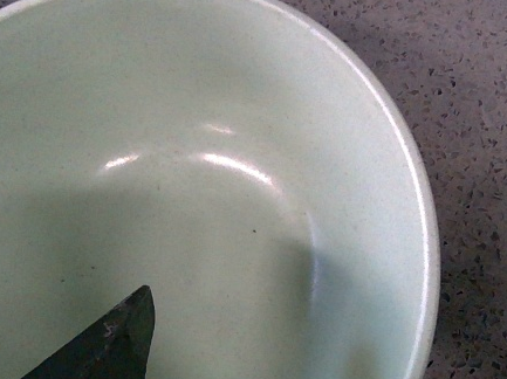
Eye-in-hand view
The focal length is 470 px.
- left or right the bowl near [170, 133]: left
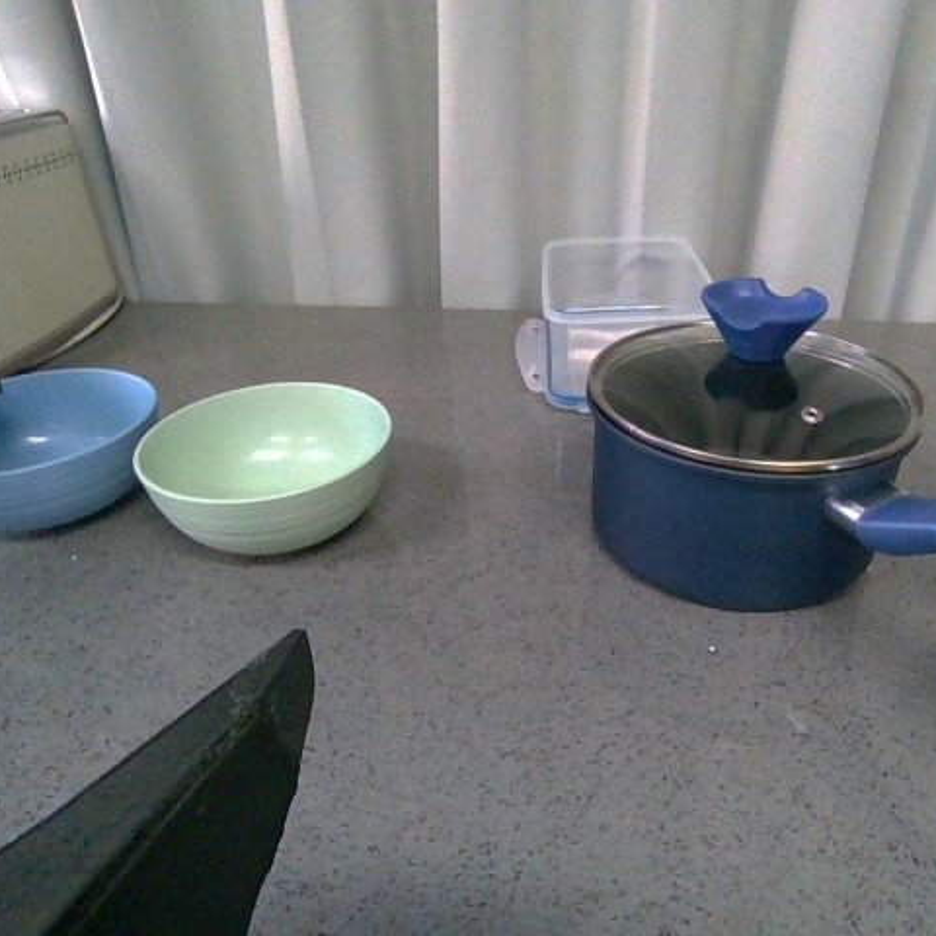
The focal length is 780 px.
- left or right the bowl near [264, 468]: left
